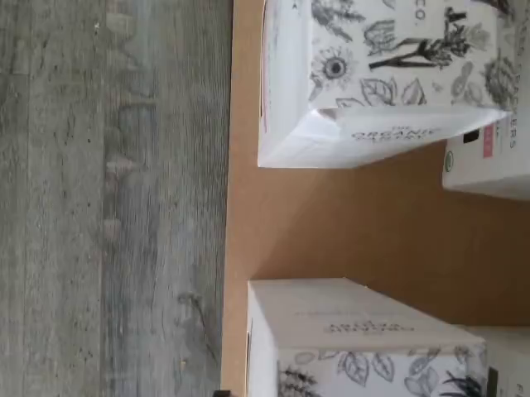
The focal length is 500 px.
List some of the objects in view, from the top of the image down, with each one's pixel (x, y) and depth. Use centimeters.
- white floral box: [344, 83]; 14.7 cm
- white floral box: [492, 160]; 27.7 cm
- brown cardboard sheet: [389, 227]; 33.6 cm
- white floral box: [325, 337]; 15.4 cm
- white floral box: [508, 347]; 27.4 cm

